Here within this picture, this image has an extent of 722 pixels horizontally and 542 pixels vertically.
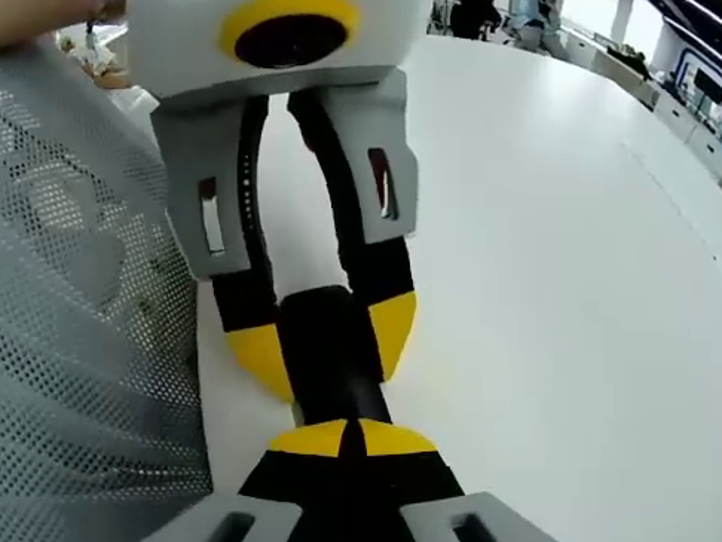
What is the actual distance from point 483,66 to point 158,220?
55.4 centimetres

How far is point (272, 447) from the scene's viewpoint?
7.8 centimetres

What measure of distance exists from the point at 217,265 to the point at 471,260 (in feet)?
0.49

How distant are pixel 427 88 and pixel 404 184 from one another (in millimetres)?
315

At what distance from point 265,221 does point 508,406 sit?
18.5 cm

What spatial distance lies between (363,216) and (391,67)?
2.05 inches

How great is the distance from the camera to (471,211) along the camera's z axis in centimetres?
21.4

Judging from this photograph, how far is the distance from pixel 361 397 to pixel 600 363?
6.10 inches

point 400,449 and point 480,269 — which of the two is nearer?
point 400,449

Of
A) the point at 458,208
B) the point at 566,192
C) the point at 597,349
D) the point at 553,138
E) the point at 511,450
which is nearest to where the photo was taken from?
the point at 511,450

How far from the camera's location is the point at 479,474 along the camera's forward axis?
119 millimetres

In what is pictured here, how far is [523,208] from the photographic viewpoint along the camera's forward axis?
0.22m

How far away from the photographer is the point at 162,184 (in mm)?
181

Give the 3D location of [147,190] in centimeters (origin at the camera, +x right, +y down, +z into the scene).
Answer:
(-14.2, -5.5, 16.9)

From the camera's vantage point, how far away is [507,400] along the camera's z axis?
14.0 centimetres

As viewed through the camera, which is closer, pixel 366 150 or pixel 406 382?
pixel 366 150

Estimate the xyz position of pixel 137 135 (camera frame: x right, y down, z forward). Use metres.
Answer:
(-0.154, -0.095, 0.160)

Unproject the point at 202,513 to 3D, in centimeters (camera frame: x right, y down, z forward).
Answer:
(-3.3, 5.1, 4.4)

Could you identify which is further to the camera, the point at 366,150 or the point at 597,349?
the point at 597,349

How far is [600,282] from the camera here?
0.18 meters

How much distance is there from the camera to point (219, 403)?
0.13m

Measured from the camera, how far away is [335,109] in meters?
0.09

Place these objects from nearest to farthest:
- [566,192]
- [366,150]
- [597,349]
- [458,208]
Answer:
[366,150] → [597,349] → [458,208] → [566,192]
